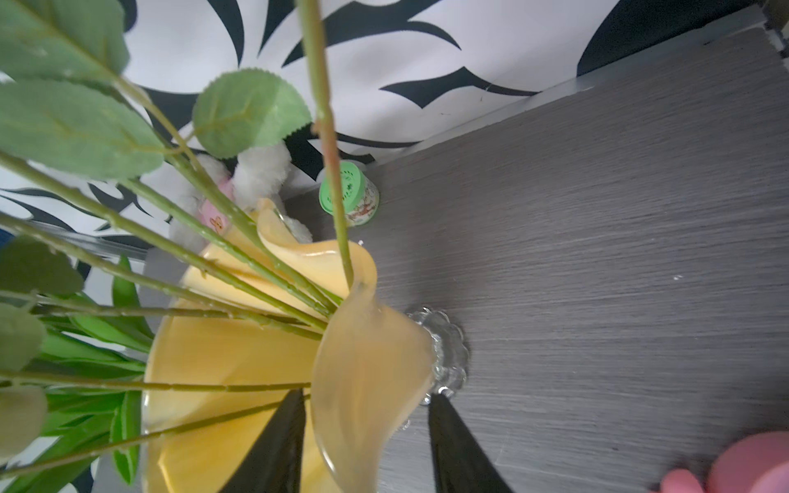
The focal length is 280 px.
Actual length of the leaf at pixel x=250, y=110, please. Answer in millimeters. 44 mm
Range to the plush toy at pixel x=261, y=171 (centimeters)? 36.7 cm
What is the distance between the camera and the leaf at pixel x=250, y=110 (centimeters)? 11.6 cm
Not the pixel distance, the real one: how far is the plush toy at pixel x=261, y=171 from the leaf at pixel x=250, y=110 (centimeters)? 27.4 cm
